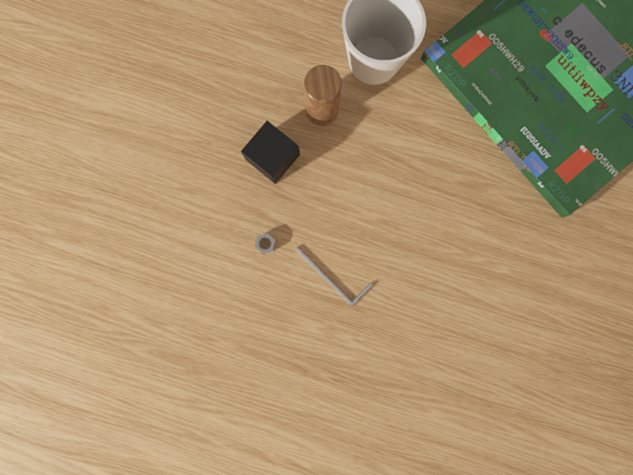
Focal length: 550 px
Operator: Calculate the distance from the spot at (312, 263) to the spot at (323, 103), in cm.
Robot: 16.5 centimetres
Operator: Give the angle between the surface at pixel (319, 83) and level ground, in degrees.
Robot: 0°
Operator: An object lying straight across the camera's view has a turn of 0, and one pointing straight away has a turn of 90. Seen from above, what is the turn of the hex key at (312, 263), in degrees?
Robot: 45°
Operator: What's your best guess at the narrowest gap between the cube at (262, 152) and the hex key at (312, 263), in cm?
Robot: 7.0 centimetres
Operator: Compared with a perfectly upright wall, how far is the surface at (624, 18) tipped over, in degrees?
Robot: 90°
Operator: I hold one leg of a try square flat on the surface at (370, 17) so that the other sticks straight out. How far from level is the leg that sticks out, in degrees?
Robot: 8°
